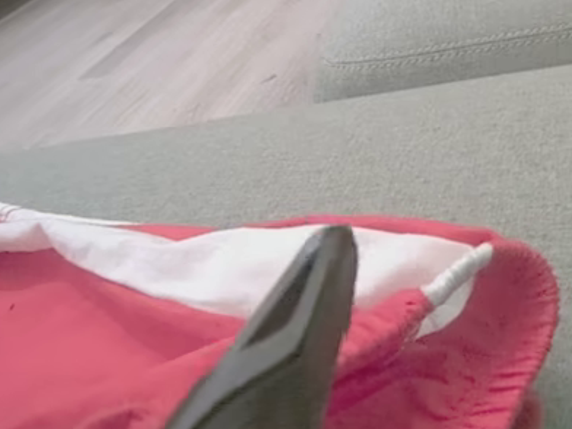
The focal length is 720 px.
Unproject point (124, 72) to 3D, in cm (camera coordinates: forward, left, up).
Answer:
(183.0, 36.0, 33.3)

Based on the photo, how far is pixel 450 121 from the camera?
0.34m

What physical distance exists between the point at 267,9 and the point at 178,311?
5.694 feet

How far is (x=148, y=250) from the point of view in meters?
0.25

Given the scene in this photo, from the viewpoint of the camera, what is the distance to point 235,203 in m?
0.33

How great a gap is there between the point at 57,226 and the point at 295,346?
22.1 centimetres

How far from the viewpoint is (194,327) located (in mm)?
231

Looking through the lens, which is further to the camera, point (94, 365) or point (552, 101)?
point (552, 101)

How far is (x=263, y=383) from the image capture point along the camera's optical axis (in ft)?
0.28

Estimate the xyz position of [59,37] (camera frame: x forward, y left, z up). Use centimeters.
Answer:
(228.9, 62.6, 51.0)

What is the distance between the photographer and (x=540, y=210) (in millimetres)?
246

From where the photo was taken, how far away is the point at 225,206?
13.17 inches

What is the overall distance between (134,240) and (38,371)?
0.05m

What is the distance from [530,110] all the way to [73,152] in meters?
0.28

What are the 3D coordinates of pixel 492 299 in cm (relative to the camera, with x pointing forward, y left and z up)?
(17.9, -5.2, -2.2)

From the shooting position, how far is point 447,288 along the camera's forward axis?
0.574 feet

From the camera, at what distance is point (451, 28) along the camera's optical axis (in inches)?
20.93

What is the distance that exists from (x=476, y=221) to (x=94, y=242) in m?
0.13

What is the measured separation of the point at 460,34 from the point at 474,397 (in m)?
0.41
